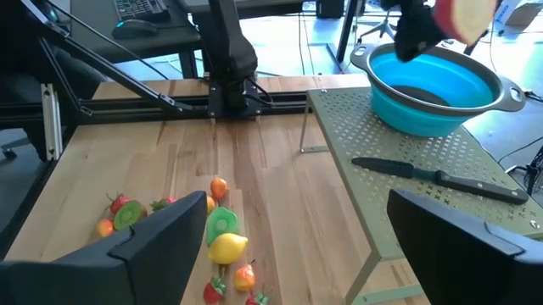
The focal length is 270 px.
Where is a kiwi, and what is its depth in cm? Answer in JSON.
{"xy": [131, 213], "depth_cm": 43.4}
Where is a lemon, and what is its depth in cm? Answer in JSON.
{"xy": [229, 245], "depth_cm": 40.6}
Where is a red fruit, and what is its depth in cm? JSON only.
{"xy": [121, 199], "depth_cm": 45.6}
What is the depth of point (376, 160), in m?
0.378
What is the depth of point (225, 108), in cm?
66.1
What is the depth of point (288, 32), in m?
3.161
